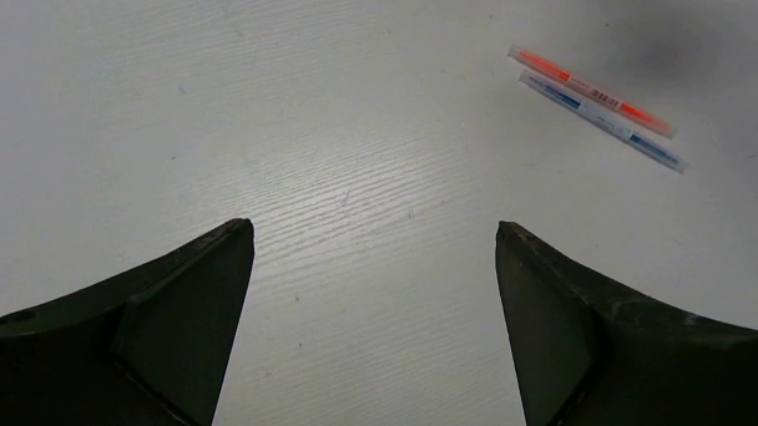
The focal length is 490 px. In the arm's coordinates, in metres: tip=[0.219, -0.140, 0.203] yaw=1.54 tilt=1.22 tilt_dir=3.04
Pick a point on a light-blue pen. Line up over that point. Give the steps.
Light-blue pen: pixel (596, 116)
Where the gripper would land: (335, 292)
Offset right in the image ≈ 0.207 m
Offset up in the image ≈ 0.143 m
Image right, in the arm's axes = (cos(yaw), sin(yaw)) = (cos(1.54), sin(1.54)) = (0.031, 1.000)
Image up, in the arm's axes = (-sin(yaw), cos(yaw)) = (-1.000, 0.031)
Move = offset right * image right + offset up * image up = 0.207 * (0.031, 1.000) + 0.143 * (-1.000, 0.031) = (-0.137, 0.211) m
Goal = tip + move = (0.219, -0.140) + (-0.137, 0.211) = (0.082, 0.071) m
Length of the move = sqrt((-0.137)^2 + 0.211^2) = 0.252 m
Already lined up (within 0.02 m)? 0.252 >= 0.02, so no
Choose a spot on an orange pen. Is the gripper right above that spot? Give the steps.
Orange pen: pixel (519, 54)
Where the gripper would land: (335, 292)
Offset right in the image ≈ 0.145 m
Offset up in the image ≈ 0.196 m
Image right, in the arm's axes = (cos(yaw), sin(yaw)) = (cos(1.54), sin(1.54)) = (0.031, 1.000)
Image up, in the arm's axes = (-sin(yaw), cos(yaw)) = (-1.000, 0.031)
Move = offset right * image right + offset up * image up = 0.145 * (0.031, 1.000) + 0.196 * (-1.000, 0.031) = (-0.192, 0.151) m
Goal = tip + move = (0.219, -0.140) + (-0.192, 0.151) = (0.027, 0.011) m
Length of the move = sqrt((-0.192)^2 + 0.151^2) = 0.244 m
Lined up (within 0.02 m)? 0.244 >= 0.02, so no
